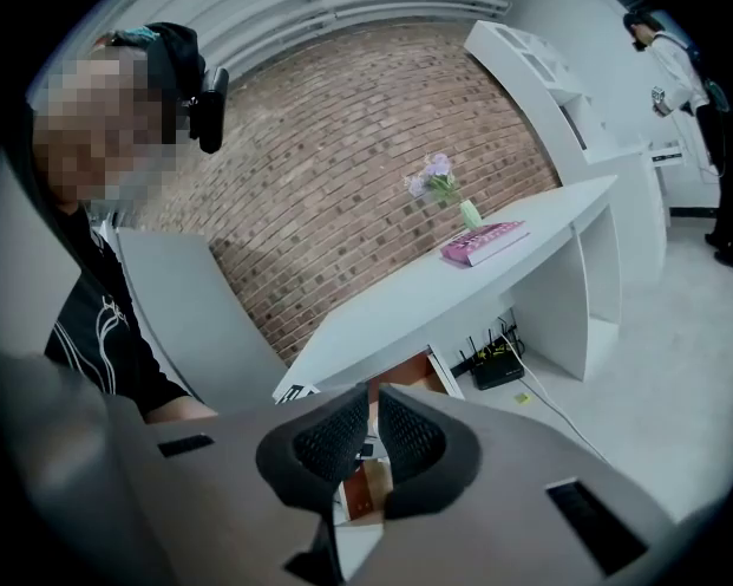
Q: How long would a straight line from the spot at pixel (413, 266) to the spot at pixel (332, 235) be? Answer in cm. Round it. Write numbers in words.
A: forty-five centimetres
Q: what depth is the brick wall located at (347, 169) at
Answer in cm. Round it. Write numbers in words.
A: eighty-three centimetres
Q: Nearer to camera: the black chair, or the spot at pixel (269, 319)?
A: can't see any black chair
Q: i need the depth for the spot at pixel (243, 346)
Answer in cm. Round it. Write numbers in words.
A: seventy-six centimetres
